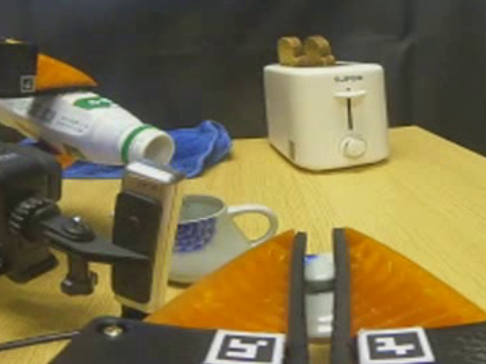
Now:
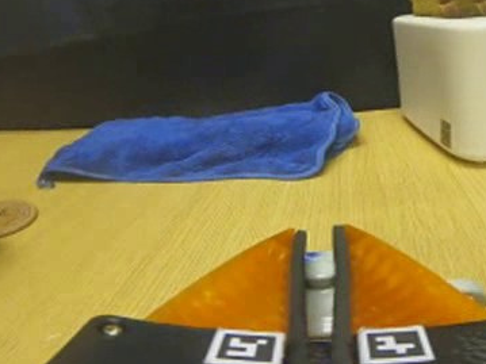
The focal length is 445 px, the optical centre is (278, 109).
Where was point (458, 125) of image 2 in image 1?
[299, 143]
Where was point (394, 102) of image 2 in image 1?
[264, 131]
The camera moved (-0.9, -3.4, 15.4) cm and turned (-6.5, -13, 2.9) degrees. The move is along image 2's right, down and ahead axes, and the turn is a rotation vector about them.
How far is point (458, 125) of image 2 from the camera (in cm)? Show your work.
Same point in image 1: (299, 143)
Lens distortion: too large to triangulate
Depth by eye ≈ 36.8 cm
